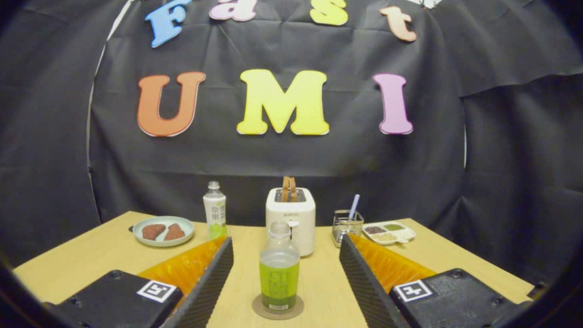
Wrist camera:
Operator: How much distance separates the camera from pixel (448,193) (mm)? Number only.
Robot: 831
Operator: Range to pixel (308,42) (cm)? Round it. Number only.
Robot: 78
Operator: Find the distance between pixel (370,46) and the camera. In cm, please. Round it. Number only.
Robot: 79
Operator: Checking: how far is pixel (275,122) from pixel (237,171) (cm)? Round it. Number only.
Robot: 25
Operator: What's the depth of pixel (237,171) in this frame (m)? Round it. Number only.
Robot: 0.76
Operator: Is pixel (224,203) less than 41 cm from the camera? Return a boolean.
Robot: False
